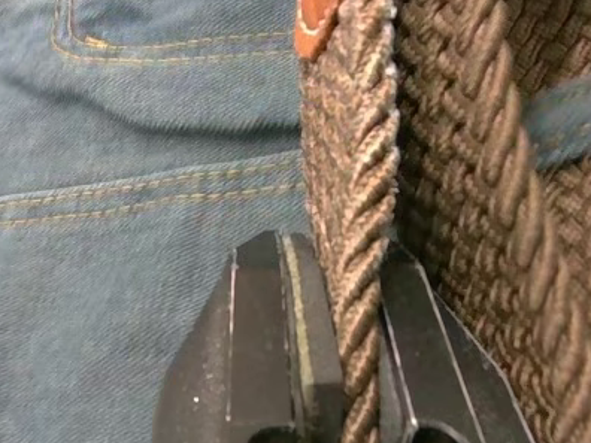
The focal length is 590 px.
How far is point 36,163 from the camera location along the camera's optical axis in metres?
0.18

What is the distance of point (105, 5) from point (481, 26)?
0.15 meters

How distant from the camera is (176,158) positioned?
16.4 cm

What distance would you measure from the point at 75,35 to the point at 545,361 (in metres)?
0.17

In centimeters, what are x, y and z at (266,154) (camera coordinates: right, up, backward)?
(-0.8, 1.8, -15.5)

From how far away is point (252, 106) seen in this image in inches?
6.22

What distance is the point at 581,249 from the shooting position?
8.7 cm

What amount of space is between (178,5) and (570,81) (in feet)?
0.40

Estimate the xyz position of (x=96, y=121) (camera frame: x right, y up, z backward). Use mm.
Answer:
(-61, 30, -177)

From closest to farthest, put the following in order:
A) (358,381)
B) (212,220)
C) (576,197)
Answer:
(358,381) < (576,197) < (212,220)

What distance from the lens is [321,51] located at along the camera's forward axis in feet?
0.26

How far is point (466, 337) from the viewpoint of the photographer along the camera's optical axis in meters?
0.06

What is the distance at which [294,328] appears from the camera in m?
0.06

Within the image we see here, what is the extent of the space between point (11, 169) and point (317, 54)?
135 mm

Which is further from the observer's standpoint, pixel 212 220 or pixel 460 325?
pixel 212 220

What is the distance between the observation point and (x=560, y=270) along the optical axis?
0.07 meters

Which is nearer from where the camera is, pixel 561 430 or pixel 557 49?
pixel 561 430

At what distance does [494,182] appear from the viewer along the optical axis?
75 mm

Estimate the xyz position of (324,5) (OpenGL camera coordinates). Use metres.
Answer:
(0.003, 0.027, -0.076)

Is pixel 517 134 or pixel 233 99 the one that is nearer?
pixel 517 134

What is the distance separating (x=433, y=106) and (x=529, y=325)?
3.0cm

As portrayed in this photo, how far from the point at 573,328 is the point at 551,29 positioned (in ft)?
0.18

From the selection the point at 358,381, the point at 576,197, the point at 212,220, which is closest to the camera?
the point at 358,381
